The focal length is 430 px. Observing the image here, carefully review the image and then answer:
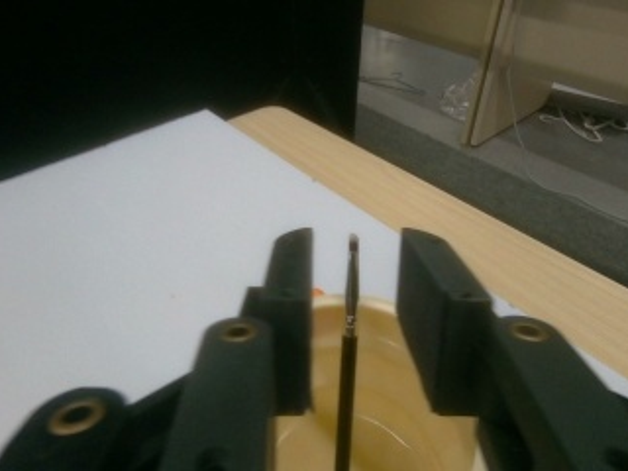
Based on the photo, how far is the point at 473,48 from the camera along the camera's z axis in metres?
1.450

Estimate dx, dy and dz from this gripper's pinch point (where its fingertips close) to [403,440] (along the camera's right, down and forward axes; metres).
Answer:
(0.030, 0.085, 0.077)

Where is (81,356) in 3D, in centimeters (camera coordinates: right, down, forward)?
(-14.2, 7.4, 25.9)

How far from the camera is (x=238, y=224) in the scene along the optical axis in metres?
0.349

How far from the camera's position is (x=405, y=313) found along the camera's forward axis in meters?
0.105

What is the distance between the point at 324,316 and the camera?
0.542ft

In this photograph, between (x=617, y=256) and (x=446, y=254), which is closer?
(x=446, y=254)

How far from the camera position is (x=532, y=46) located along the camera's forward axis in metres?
1.329

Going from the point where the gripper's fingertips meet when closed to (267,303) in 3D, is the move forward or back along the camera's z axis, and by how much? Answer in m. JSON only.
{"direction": "back", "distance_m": 0.037}

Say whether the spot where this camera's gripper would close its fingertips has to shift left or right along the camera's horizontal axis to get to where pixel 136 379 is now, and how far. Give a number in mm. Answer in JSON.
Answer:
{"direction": "left", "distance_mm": 113}

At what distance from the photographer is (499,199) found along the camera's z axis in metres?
1.530

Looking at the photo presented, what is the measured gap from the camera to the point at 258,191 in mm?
382

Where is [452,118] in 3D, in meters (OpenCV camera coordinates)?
(0.595, -0.502, 1.825)

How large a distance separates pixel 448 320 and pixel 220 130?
1.406 ft

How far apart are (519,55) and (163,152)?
1347 mm

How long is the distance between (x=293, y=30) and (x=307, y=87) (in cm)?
17.3

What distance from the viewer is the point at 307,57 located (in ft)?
3.916

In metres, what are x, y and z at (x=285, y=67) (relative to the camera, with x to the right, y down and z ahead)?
(-0.074, -0.441, 1.119)

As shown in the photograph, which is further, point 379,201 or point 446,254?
point 379,201

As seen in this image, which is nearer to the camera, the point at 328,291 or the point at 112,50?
the point at 328,291

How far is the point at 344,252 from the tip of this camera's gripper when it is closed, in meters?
0.210

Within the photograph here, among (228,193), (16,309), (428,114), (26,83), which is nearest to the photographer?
(16,309)

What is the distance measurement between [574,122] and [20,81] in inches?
76.01

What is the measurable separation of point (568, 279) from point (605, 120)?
1.879 metres

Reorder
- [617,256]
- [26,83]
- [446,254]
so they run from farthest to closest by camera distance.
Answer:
[617,256] → [26,83] → [446,254]

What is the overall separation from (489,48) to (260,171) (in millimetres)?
1305

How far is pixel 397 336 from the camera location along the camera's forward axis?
0.165m
